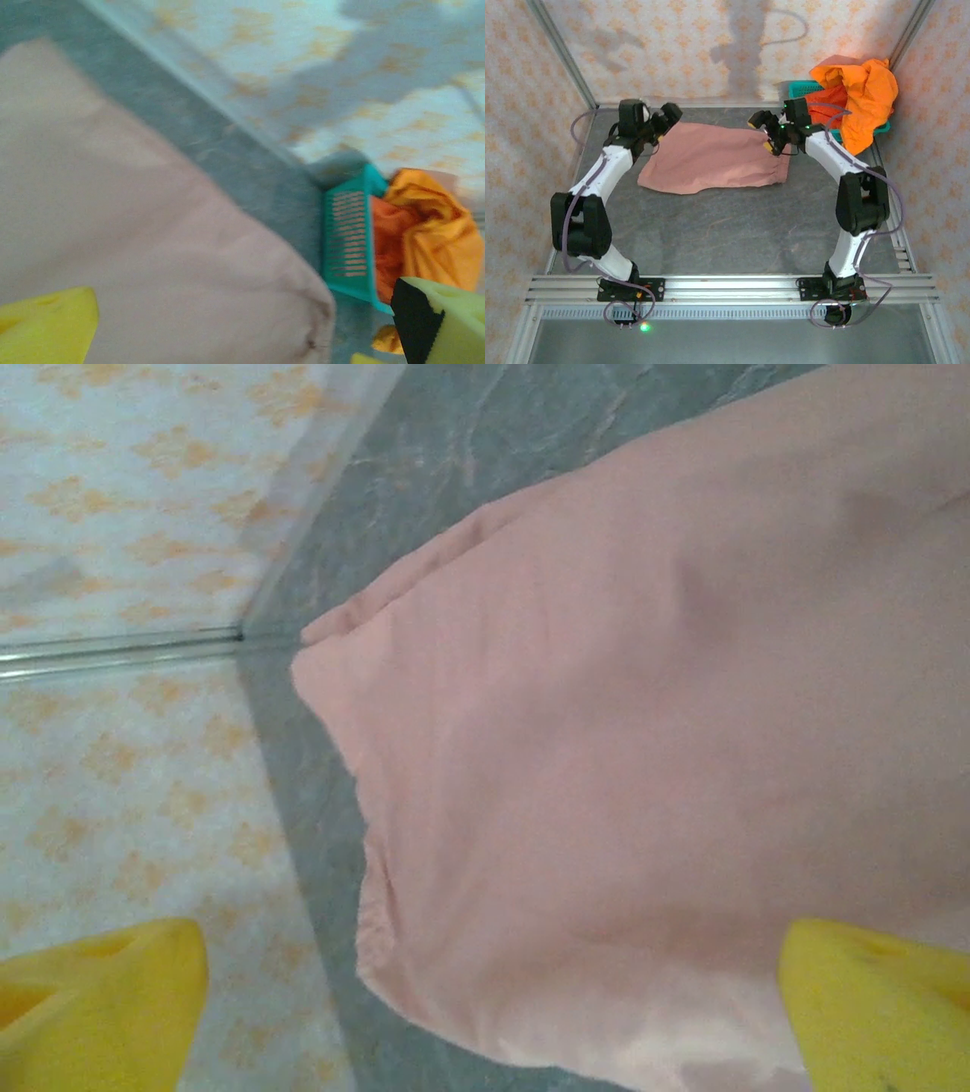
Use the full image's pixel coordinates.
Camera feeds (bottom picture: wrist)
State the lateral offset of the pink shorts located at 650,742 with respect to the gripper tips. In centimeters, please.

6.2 centimeters right

